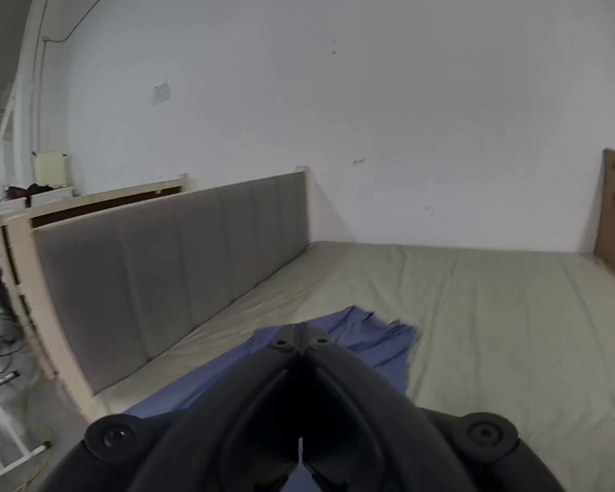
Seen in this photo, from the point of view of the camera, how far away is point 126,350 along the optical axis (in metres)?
0.481

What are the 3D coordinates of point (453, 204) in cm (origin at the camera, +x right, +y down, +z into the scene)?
(66.3, -17.3, 109.3)

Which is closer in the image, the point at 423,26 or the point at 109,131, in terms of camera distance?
the point at 423,26

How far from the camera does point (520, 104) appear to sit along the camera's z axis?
32.09 inches

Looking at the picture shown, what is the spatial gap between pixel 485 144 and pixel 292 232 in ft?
3.116

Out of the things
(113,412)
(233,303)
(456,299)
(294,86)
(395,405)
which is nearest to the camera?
(395,405)

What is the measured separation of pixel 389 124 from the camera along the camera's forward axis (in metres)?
1.093

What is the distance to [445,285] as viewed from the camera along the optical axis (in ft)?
2.680

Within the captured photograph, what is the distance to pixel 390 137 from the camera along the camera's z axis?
111.0cm

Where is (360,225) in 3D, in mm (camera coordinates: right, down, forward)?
(259, -100, 1303)

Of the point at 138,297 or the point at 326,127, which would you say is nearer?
the point at 138,297

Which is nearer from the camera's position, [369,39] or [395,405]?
[395,405]

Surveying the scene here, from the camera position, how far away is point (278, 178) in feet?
3.384

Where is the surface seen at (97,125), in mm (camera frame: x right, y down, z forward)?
(-2143, -1169, 1979)

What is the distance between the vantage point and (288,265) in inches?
43.33

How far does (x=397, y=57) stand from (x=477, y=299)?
1.048 m

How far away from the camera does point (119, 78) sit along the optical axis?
5.506 ft

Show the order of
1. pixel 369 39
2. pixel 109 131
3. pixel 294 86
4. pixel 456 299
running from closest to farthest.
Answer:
pixel 456 299, pixel 369 39, pixel 294 86, pixel 109 131

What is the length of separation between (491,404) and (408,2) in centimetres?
149.3

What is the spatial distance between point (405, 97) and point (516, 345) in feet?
3.428

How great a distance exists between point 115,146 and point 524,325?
9.548 ft

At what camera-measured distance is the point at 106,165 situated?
2057 millimetres

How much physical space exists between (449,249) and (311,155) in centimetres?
80.1
